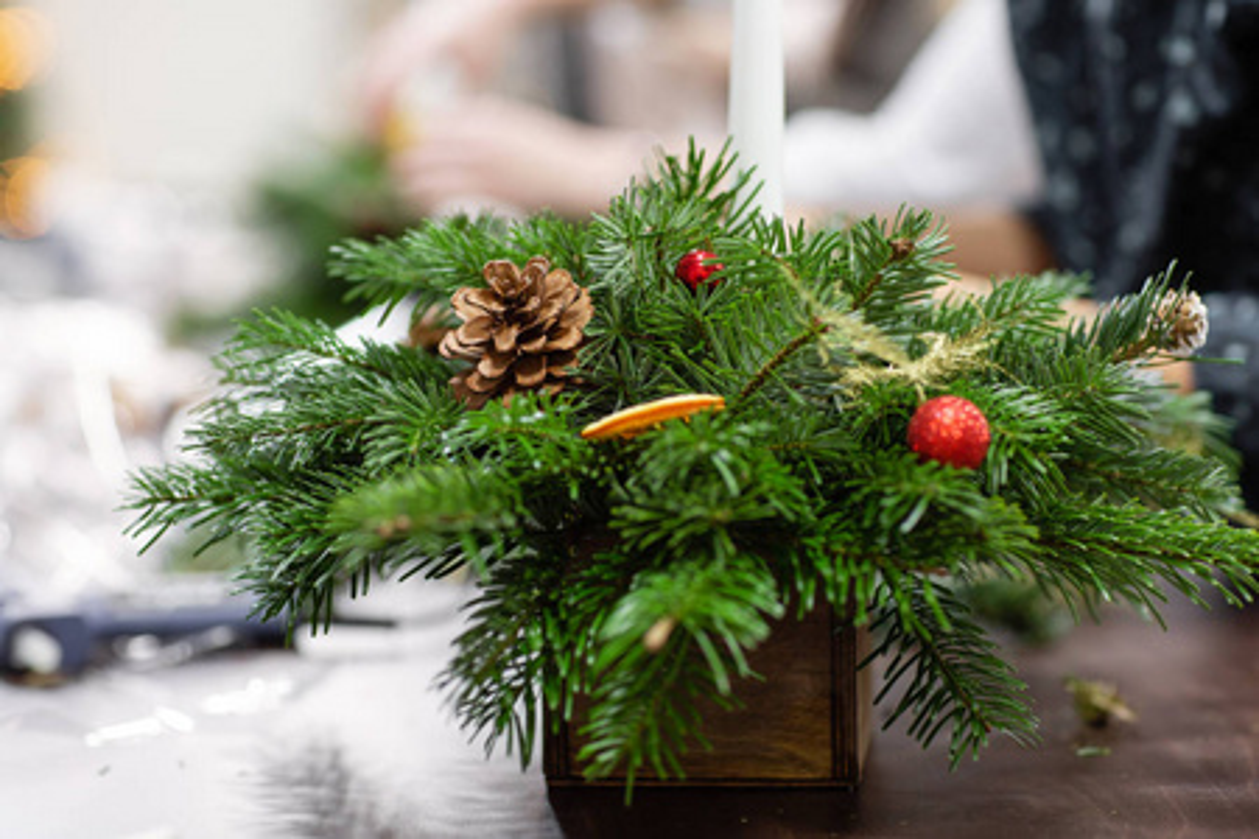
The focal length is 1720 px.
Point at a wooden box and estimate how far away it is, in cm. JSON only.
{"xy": [770, 717], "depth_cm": 66.2}
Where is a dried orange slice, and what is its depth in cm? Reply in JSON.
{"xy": [650, 415], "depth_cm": 59.1}
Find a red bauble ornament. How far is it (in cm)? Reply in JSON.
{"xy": [949, 432], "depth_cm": 58.4}
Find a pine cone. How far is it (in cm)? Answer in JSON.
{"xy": [516, 331], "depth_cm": 64.0}
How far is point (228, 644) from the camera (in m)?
0.941
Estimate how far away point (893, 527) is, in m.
0.580
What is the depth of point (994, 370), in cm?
67.3
